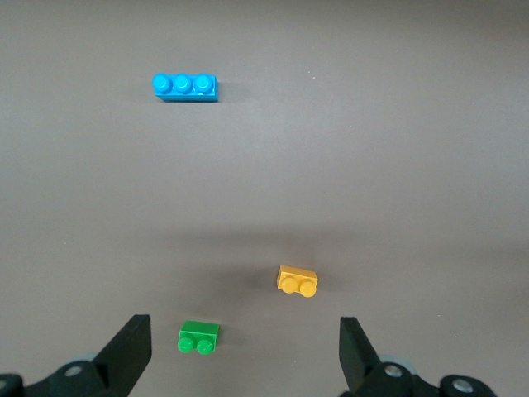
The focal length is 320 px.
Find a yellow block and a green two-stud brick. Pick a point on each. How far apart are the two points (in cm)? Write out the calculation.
Yellow block: at (293, 279), depth ≈ 52.4 cm
Green two-stud brick: at (197, 335), depth ≈ 53.4 cm
Gap across the image ≈ 18.7 cm
Depth gap = 53.4 − 52.4 = 1.0 cm
Straight-line distance = √(gap across the image² + depth gap²) = √(18.7² + 1.0²) = 18.7 cm
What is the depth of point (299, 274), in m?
0.54
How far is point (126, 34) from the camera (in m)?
0.52
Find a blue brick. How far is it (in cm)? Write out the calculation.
Location: (183, 87)
Edge pixels: (154, 87), (217, 87)
Apparent size = 217 − 154 = 63 px
Physical size ≈ 9.5 cm
Distance = focal length × physical size / apparent size = 320 × 9.5 / 63 = 48.3 cm
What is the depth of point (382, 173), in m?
0.55
